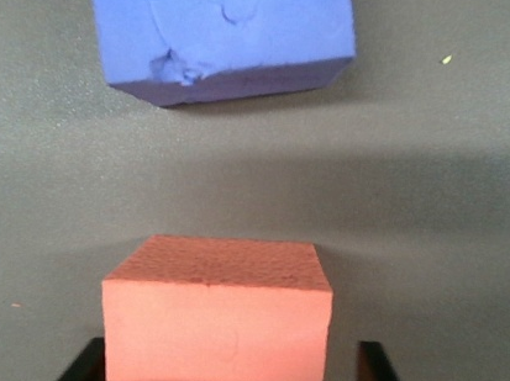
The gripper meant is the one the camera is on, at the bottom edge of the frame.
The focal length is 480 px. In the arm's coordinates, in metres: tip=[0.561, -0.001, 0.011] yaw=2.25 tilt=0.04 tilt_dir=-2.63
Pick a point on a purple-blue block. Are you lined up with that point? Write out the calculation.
Purple-blue block: pixel (222, 0)
Where the gripper would land: (236, 374)
Error right in the picture ≈ 0.002 m
Error up in the picture ≈ 0.111 m
Picture right, in the arm's axes = (cos(yaw), sin(yaw)) = (cos(2.25), sin(2.25)) = (-0.628, 0.778)
Picture up, in the arm's axes = (-sin(yaw), cos(yaw)) = (-0.778, -0.628)
Move = error right * picture right + error up * picture up = 0.002 * (-0.628, 0.778) + 0.111 * (-0.778, -0.628) = (-0.088, -0.068) m
Goal = tip + move = (0.561, -0.001) + (-0.088, -0.068) = (0.473, -0.069) m
Length of the move = sqrt((-0.088)^2 + (-0.068)^2) = 0.111 m
Lined up (within 0.02 m)? 0.111 >= 0.02, so no
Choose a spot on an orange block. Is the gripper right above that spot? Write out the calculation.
Orange block: pixel (217, 323)
Where the gripper would land: (236, 374)
Error right in the picture ≈ -0.001 m
Error up in the picture ≈ 0.032 m
Picture right, in the arm's axes = (cos(yaw), sin(yaw)) = (cos(2.25), sin(2.25)) = (-0.628, 0.778)
Picture up, in the arm's axes = (-sin(yaw), cos(yaw)) = (-0.778, -0.628)
Move = error right * picture right + error up * picture up = -0.001 * (-0.628, 0.778) + 0.032 * (-0.778, -0.628) = (-0.024, -0.021) m
Goal = tip + move = (0.561, -0.001) + (-0.024, -0.021) = (0.537, -0.022) m
Length of the move = sqrt((-0.024)^2 + (-0.021)^2) = 0.032 m
Lined up (within 0.02 m)? 0.032 >= 0.02, so no
